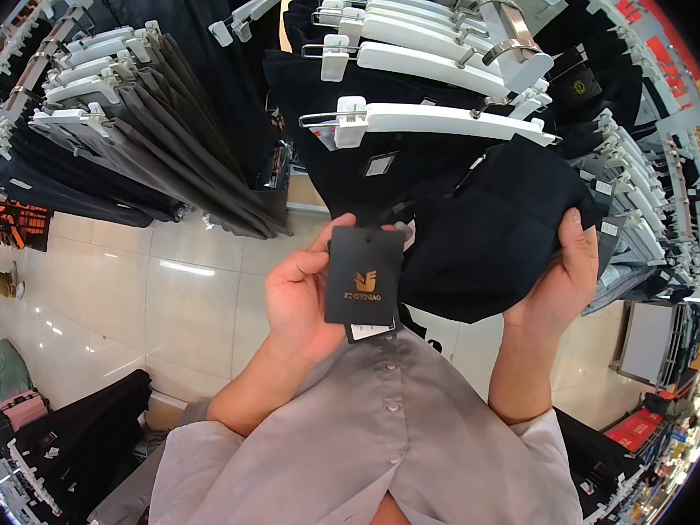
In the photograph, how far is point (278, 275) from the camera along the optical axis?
215 mm

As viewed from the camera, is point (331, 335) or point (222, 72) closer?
point (331, 335)

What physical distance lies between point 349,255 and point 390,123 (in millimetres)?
119

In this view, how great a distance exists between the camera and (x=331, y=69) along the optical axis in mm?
217

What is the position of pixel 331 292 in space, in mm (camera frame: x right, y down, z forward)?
(-16, 25, 226)

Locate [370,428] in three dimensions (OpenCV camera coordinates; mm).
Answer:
(22, 163, 228)

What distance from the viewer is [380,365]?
32.6 centimetres

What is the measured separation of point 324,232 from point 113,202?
1228 mm

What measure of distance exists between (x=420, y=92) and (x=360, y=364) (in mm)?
335

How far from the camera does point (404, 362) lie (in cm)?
33.3

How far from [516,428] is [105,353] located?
302.6cm

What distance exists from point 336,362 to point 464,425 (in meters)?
0.179

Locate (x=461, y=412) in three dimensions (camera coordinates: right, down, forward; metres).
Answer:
(0.129, 0.168, 0.251)

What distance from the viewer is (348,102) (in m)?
0.194

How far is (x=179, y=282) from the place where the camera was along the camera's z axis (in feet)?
4.131

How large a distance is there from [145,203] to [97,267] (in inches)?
37.33

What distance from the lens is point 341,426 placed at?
233 mm

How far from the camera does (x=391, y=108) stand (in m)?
0.190

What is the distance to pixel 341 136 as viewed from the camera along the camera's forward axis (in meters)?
0.223
